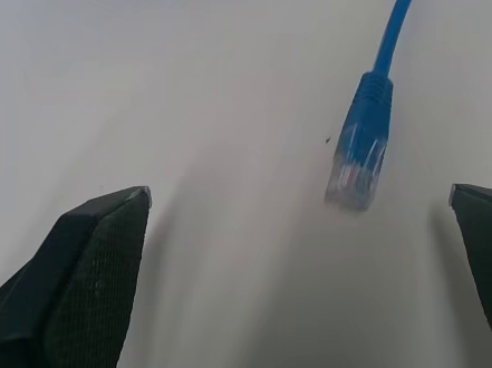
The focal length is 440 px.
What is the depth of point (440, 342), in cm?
10.3
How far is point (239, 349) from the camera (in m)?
0.109
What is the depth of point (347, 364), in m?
0.104
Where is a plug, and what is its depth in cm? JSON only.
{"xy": [364, 133], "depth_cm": 11.9}
